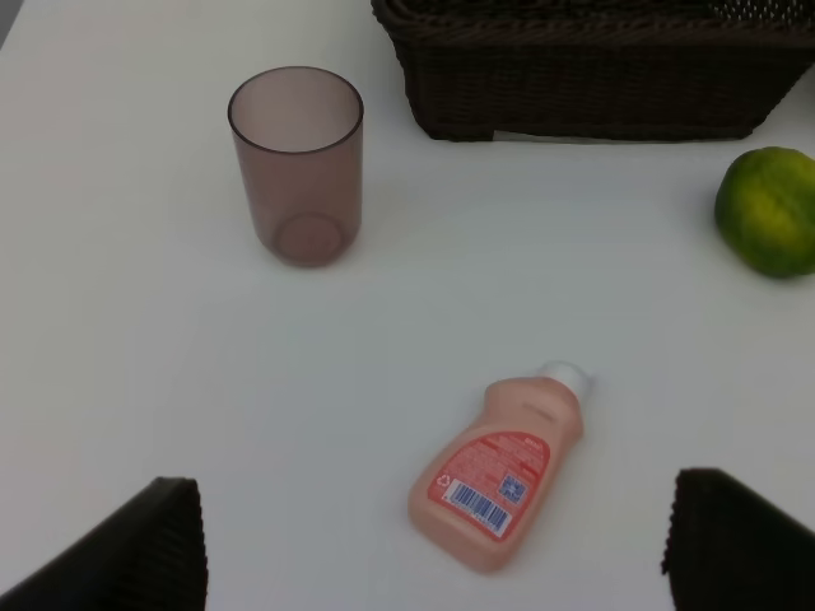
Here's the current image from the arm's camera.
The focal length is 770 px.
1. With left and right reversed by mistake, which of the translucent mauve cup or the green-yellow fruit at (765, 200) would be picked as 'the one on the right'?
the translucent mauve cup
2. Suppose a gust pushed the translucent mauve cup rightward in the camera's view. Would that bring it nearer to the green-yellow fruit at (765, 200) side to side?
yes
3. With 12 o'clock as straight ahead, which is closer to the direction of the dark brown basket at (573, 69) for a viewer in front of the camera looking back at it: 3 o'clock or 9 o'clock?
9 o'clock
